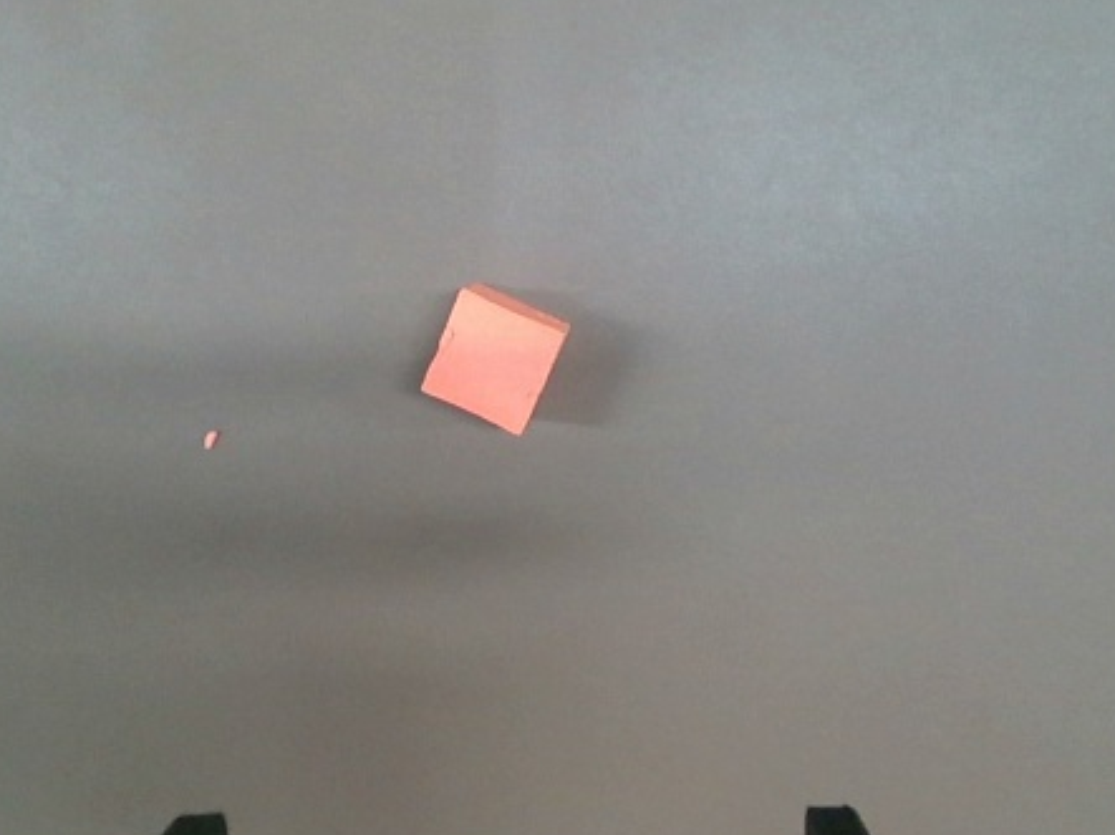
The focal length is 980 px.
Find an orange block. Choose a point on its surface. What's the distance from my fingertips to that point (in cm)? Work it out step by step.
Where the fingertips would meet: at (519, 823), depth ≈ 16.4 cm
Orange block: at (495, 359), depth ≈ 52.0 cm
Ahead = object depth - fingertip depth = 52.0 - 16.4 = 35.6 cm
Right of the fingertips ≈ -3.6 cm
Down from the fingertips ≈ -11.7 cm
Straight-line distance = √(ahead² + right² + down²) = √(35.6² + (-3.6)² + (-11.7)²) = 37.6 cm
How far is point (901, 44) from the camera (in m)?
0.52
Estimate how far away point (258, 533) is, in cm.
61.9
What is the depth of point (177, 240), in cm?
57.9
